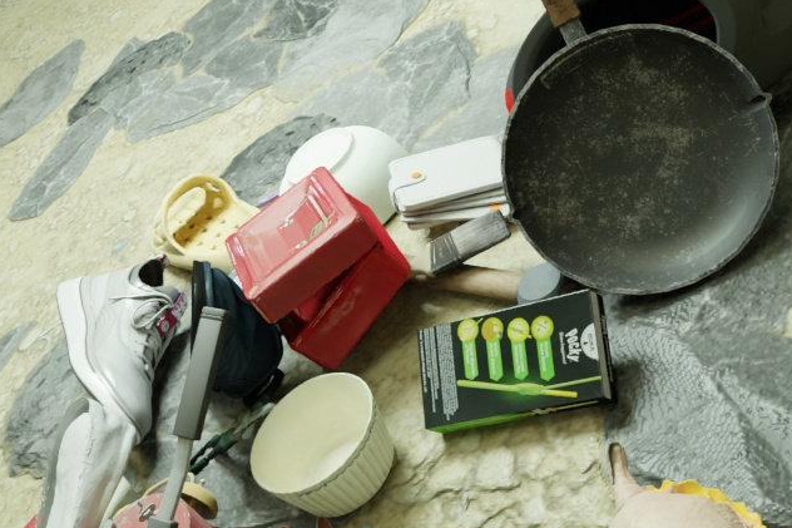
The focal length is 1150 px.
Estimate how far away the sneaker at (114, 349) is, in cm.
119.3
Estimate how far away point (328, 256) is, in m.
0.984
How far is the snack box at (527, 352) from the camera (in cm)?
87.3
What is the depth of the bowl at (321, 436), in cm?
91.9
